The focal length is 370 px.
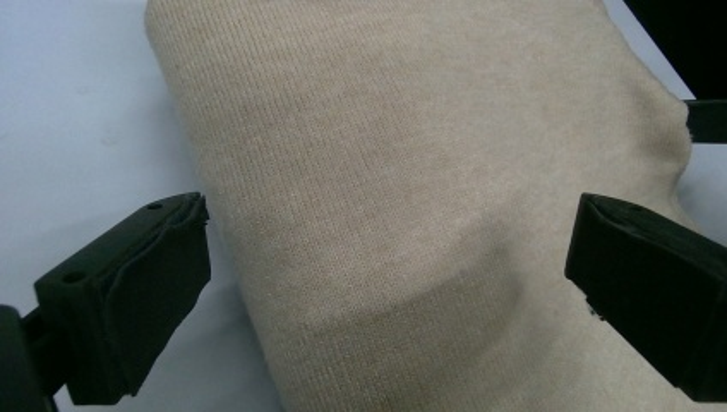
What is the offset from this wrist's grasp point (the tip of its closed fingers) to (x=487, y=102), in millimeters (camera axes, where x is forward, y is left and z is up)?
(8, -30, 40)

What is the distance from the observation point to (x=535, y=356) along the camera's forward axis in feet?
0.33

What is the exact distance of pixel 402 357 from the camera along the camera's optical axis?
0.268ft

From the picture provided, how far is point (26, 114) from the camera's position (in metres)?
0.12

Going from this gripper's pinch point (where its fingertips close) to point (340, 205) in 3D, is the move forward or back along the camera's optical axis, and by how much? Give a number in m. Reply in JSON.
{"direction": "back", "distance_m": 0.025}

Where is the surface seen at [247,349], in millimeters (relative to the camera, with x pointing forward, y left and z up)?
(117, 36, -46)

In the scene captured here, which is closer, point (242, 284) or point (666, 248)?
point (666, 248)

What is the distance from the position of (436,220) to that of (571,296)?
5.0cm

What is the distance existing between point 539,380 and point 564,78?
0.12 m

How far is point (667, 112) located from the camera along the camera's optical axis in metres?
0.17

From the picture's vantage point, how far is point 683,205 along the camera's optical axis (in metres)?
0.25

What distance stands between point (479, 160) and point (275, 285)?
2.58 inches

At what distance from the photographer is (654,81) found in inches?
6.62

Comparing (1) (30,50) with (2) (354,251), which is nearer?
(2) (354,251)

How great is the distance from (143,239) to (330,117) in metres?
0.05

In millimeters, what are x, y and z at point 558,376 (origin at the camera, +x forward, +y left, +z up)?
(102, -55, -48)

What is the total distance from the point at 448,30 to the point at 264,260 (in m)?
0.10

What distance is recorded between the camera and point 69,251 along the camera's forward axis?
108mm

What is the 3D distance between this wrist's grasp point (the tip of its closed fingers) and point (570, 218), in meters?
0.06

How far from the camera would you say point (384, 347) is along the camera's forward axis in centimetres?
8.1

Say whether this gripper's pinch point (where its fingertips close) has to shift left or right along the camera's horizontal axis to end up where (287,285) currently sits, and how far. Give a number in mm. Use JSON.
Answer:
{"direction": "left", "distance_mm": 28}

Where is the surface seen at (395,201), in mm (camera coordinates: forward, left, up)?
(89, -8, 1)

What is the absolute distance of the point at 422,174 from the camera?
9.4cm

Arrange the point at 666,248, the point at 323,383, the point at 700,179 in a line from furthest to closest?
the point at 700,179 > the point at 323,383 > the point at 666,248

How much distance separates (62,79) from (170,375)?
4.15 inches

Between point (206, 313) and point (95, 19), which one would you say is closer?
point (206, 313)

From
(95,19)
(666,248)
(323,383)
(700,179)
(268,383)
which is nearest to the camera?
(666,248)
